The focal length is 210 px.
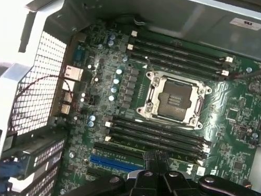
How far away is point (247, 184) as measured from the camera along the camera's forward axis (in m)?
0.306

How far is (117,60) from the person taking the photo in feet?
1.027

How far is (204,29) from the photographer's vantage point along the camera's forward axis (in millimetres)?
244

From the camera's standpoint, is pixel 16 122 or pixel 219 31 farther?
pixel 219 31

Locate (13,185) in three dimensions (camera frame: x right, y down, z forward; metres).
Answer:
(-0.118, 0.088, 0.217)

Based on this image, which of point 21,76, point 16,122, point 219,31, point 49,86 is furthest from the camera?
point 49,86

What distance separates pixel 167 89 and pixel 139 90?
1.65 inches

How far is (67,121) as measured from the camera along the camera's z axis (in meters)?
0.322

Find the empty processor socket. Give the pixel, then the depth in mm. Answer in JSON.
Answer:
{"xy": [172, 98], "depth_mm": 308}

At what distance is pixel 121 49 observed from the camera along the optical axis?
0.307 meters

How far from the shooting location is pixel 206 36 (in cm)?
26.7

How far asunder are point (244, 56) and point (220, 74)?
53mm

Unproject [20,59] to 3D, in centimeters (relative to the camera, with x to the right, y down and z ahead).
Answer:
(-9.5, -3.4, 18.3)

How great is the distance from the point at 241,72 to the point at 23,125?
30.3 cm

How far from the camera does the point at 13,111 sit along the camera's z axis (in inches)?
7.90

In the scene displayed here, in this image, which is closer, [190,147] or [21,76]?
[21,76]

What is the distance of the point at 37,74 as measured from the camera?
0.225 meters

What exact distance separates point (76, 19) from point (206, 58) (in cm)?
19.3
